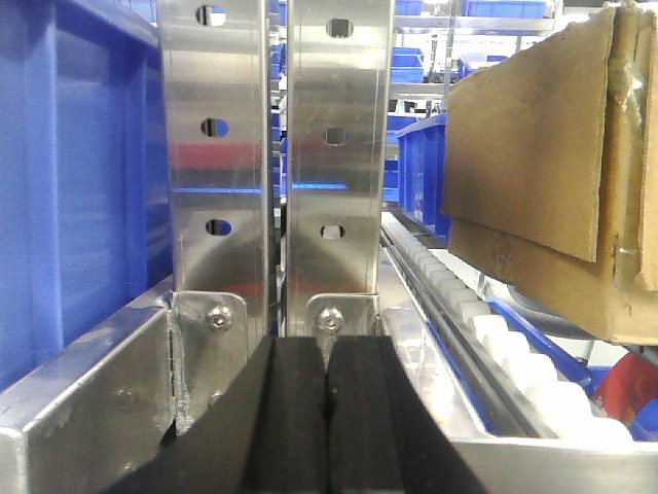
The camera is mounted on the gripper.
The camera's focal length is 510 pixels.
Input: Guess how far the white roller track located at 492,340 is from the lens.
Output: 11.6 in.
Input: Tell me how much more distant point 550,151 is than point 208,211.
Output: 5.1 in.
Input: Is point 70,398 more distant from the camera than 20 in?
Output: No.
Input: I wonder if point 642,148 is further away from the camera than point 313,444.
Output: Yes.
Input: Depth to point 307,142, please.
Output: 9.5 in.
